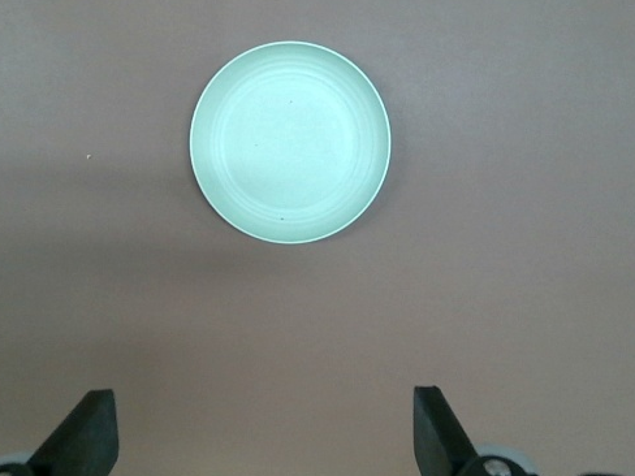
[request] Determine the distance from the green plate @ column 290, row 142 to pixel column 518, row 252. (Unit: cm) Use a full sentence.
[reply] The vector from the green plate @ column 290, row 142 to pixel column 518, row 252 has a length of 31 cm.
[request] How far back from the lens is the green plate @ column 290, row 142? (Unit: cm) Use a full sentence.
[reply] In this image, the depth of the green plate @ column 290, row 142 is roughly 59 cm.
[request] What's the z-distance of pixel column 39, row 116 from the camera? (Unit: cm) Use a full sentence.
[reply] In this image, the depth of pixel column 39, row 116 is roughly 57 cm.
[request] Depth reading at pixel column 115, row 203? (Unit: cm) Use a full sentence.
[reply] Looking through the camera, pixel column 115, row 203 is about 60 cm away.
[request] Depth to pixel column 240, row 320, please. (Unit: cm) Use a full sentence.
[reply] In camera coordinates, pixel column 240, row 320 has a depth of 63 cm.
